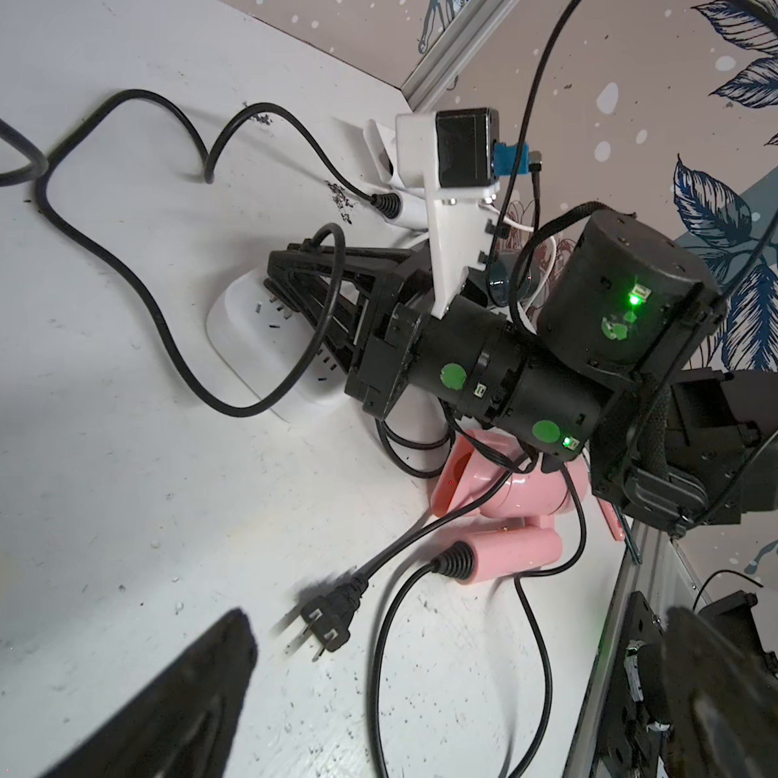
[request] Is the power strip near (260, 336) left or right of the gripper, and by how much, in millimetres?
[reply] 115 mm left.
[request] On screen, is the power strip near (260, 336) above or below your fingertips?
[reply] Above.
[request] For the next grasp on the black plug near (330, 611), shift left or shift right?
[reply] Left.
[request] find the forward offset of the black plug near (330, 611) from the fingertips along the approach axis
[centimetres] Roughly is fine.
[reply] 9 cm.
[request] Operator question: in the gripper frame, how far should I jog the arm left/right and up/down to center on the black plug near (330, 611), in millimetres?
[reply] 66 mm left, 120 mm down.
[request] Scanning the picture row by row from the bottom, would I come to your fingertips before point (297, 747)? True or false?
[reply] False.
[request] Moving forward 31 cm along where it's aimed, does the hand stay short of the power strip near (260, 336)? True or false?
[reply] False.
